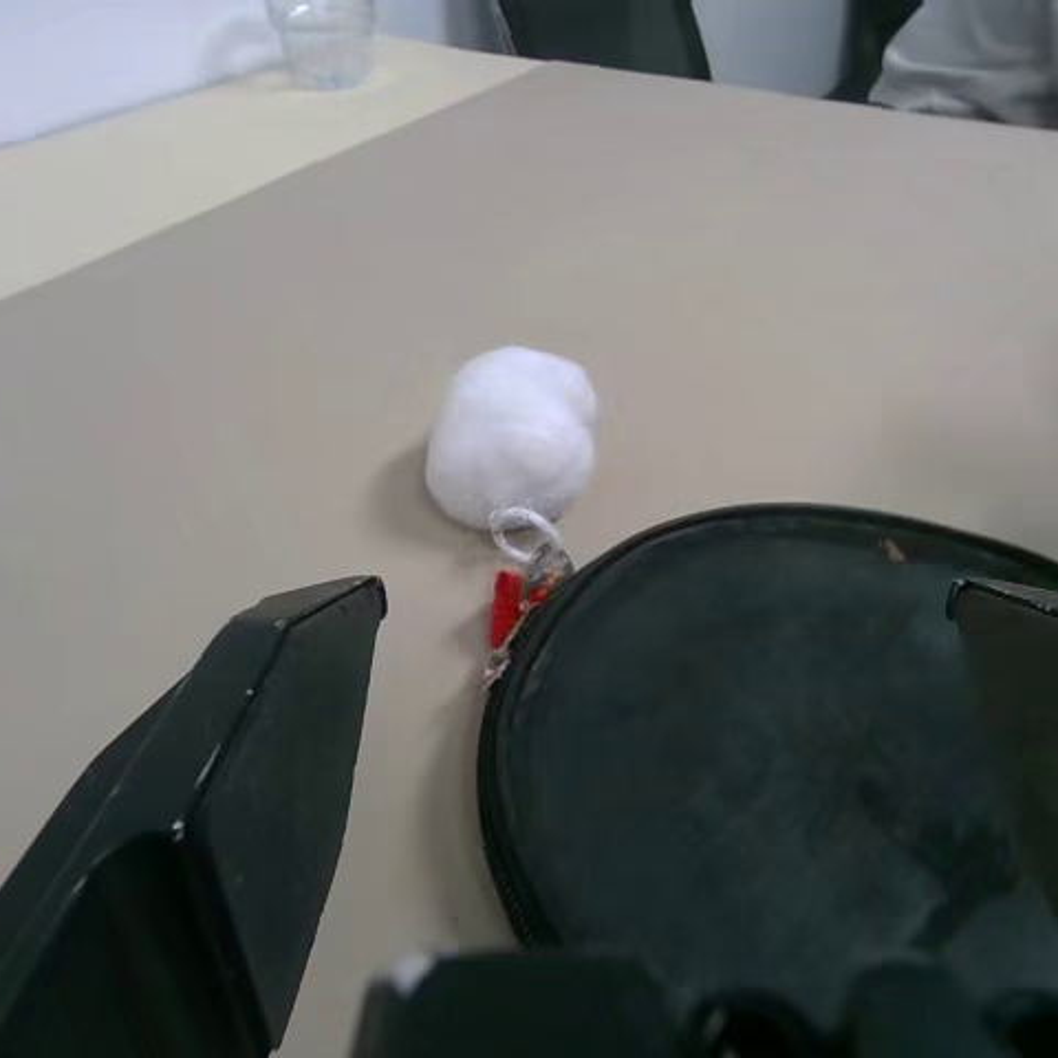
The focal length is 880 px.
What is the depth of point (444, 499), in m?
0.272
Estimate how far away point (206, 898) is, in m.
0.061
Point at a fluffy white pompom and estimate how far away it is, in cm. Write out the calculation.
Location: (514, 435)
Endpoints: (432, 434), (592, 441)
Size in pixels = sqrt((592 - 432)**2 + (441 - 434)**2) = 160 px
Real size ~ 5.0 cm
Depth = focal length * real size / size in pixels = 880 * 5.0 / 160 = 27.5 cm
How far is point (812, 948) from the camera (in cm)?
17.4
